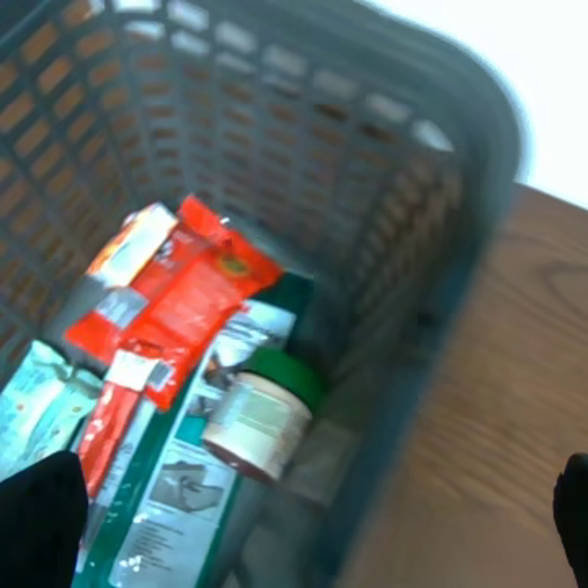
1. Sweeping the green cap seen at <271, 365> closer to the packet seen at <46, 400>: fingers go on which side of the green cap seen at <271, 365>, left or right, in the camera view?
right
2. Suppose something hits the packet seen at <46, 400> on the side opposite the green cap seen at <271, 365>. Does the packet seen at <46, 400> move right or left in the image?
right
